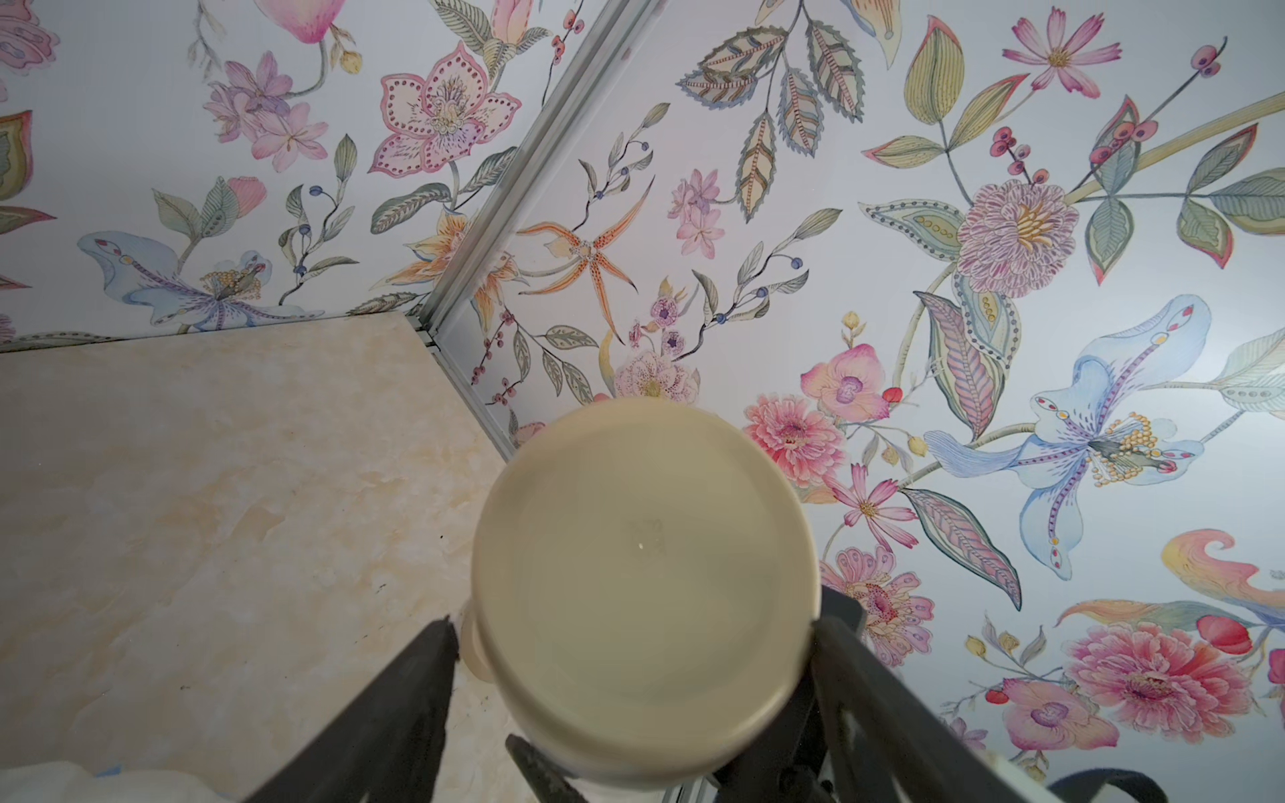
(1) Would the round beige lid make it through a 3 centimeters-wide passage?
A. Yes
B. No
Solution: B. No
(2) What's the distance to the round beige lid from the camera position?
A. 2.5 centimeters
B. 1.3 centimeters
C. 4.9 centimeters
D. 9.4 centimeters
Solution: D. 9.4 centimeters
